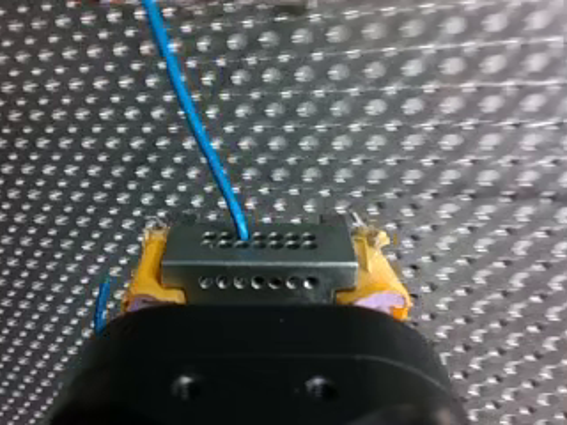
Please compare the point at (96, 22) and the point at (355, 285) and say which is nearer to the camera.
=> The point at (355, 285).
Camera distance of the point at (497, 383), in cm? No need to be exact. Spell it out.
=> Thirty-four centimetres.
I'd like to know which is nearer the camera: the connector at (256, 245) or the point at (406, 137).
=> The connector at (256, 245).
